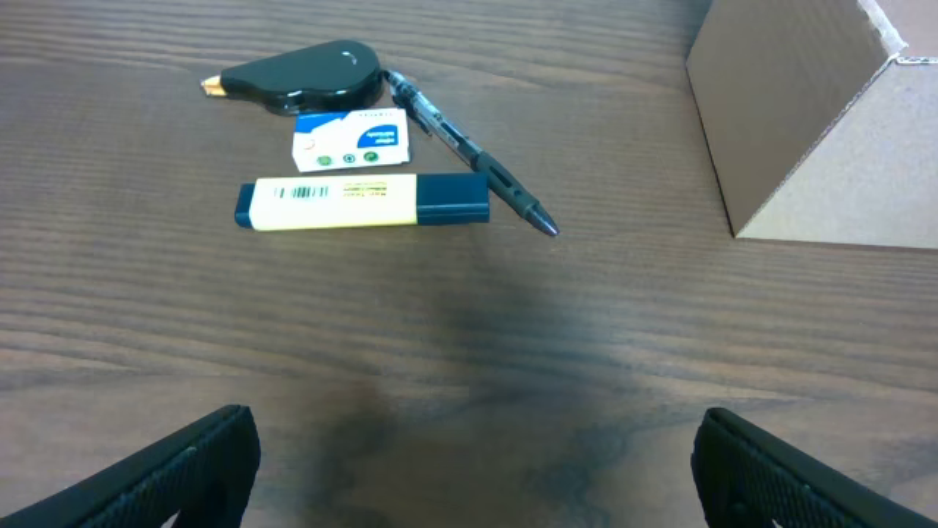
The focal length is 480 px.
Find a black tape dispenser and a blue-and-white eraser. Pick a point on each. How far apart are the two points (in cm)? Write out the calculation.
Black tape dispenser: at (320, 78), depth: about 25.3 cm
Blue-and-white eraser: at (343, 140), depth: about 23.3 cm
Difference in the image plane: about 4.3 cm
Depth difference = 25.3 - 23.3 = 2.0 cm
Straight-line distance = sqrt(difference in the image plane^2 + depth difference^2) = sqrt(4.3^2 + 2.0^2) = 4.7 cm
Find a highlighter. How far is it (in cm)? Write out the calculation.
Location: (320, 203)
Opposite edges: (237, 205), (486, 197)
Apparent size = sqrt((486 - 237)^2 + (205 - 197)^2) = 249 px
Physical size: about 11.3 cm
Distance = focal length * physical size / apparent size = 480 * 11.3 / 249 = 21.8 cm
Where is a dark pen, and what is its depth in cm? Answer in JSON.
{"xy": [412, 101], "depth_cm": 25.9}
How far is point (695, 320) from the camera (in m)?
0.206
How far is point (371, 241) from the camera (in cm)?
22.2
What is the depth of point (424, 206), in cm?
21.5
